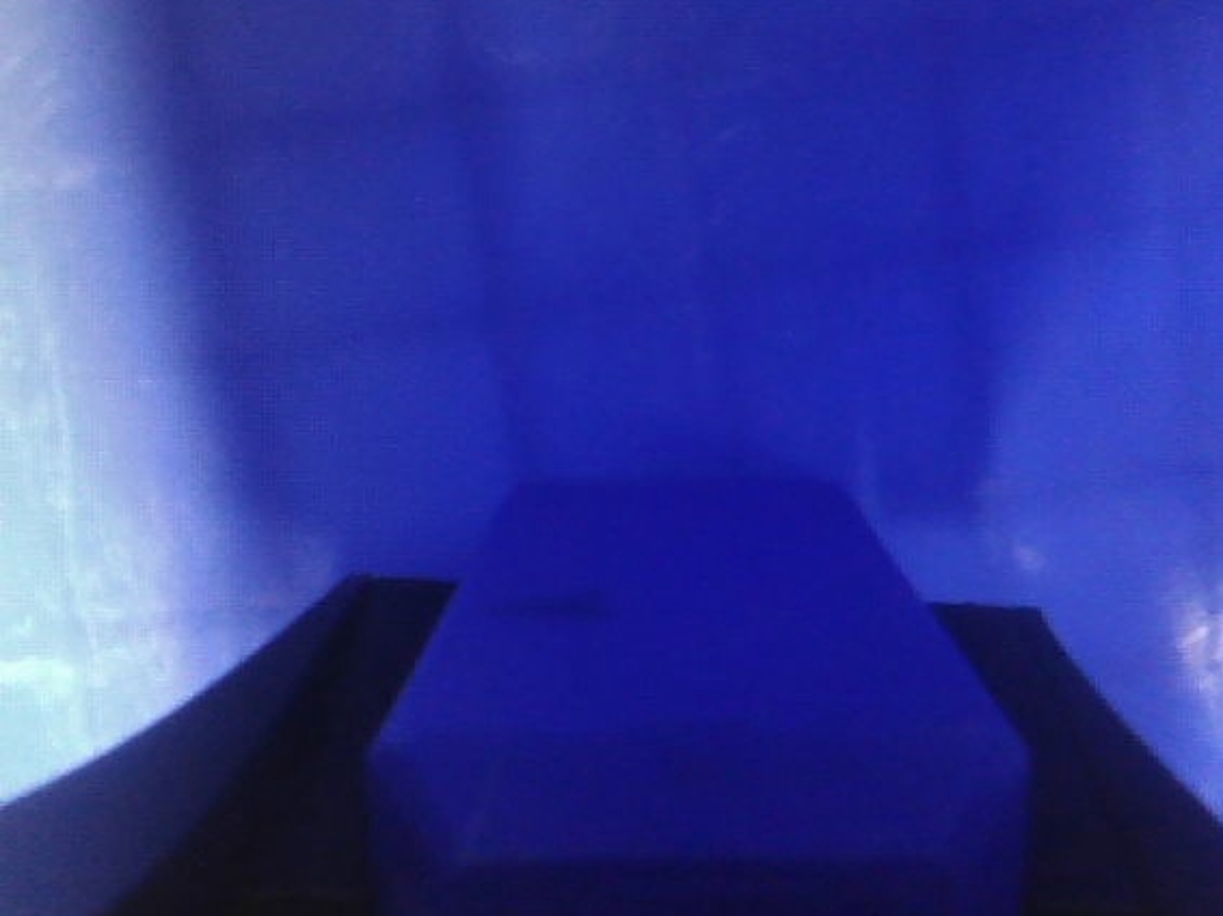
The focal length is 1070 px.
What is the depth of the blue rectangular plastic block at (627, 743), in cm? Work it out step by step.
True size ≈ 4.2 cm
Opposite edges: (379, 743), (1018, 743)
Size in pixels = 1018 - 379 = 639 px
Distance = focal length × true size / size in pixels = 1070 × 4.2 / 639 = 7.0 cm
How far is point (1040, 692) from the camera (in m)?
0.093
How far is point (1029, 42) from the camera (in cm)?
13.1
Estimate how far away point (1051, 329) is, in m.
0.137
